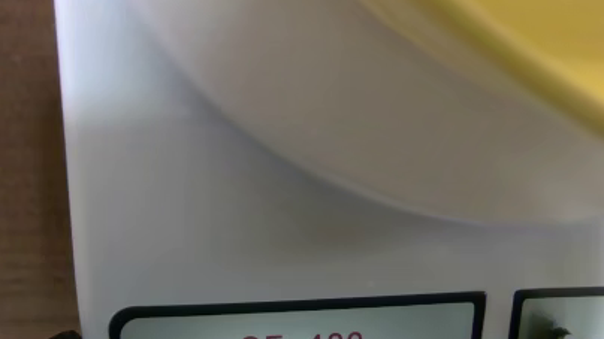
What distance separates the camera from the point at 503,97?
0.242ft

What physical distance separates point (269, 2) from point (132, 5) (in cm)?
2.1

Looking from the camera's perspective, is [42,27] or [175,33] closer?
[175,33]

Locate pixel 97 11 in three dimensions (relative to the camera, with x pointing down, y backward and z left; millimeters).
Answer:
(-25, -79, 32)

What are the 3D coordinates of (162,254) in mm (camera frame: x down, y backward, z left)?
(15, -83, 24)

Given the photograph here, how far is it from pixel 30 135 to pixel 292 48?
0.06 meters

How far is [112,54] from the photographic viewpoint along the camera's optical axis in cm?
8.0

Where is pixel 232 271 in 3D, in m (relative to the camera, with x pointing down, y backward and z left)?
(0.018, -0.084, 0.012)

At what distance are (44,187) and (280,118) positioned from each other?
0.196ft

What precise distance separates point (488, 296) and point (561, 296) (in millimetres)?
14

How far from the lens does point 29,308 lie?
0.10 metres

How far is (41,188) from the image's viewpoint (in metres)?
0.10

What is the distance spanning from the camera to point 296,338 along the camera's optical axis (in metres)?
0.09

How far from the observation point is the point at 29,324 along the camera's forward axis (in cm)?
10.6

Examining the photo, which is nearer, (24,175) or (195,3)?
(195,3)

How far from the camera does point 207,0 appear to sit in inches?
2.72

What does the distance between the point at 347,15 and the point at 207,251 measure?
0.146ft

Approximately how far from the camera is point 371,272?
85 mm

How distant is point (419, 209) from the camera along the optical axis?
7.9 centimetres

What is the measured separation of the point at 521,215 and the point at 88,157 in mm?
73

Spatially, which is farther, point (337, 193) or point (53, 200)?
point (53, 200)
